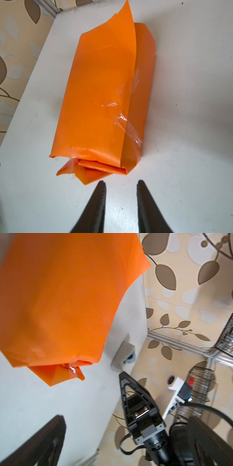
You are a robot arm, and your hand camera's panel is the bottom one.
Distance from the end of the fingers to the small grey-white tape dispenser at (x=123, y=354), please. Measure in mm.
Close to 404 millimeters.
